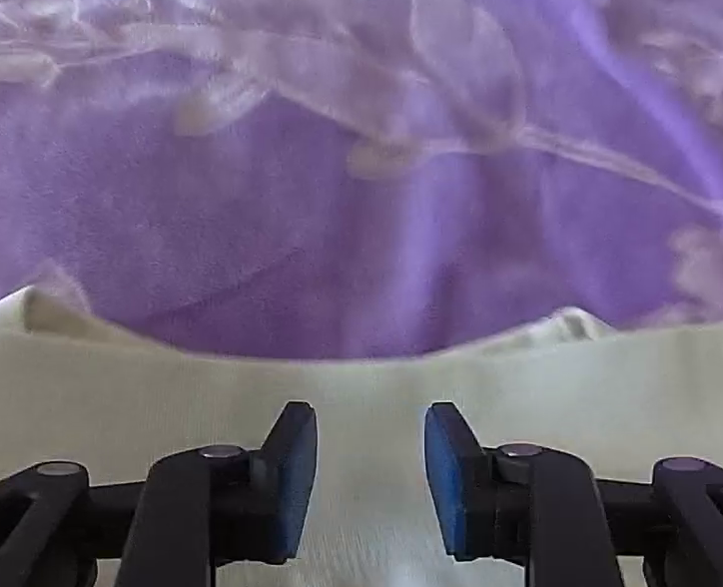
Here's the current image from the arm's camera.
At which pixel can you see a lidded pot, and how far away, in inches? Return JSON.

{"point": null, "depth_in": null}

How far back from the lens is point x=720, y=147, in inches? Return JSON.

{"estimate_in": 10.7}

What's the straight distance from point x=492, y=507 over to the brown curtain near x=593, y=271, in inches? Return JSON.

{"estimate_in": null}

